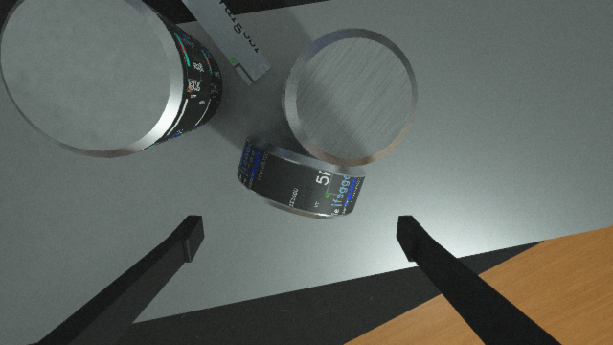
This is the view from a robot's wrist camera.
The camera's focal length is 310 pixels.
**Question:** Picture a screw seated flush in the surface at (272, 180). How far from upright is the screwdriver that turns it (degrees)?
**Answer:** 29

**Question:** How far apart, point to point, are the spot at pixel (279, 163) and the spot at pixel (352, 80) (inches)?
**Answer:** 2.9

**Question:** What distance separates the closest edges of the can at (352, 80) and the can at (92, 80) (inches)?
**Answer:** 1.8

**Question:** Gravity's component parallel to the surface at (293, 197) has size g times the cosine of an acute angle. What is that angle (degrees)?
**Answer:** 81

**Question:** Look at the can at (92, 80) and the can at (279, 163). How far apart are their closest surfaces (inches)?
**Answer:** 1.2

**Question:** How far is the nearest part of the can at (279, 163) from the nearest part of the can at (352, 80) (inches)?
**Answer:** 0.3

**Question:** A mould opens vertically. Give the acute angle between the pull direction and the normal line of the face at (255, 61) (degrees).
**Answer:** 0

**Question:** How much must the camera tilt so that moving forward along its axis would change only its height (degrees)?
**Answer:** 15

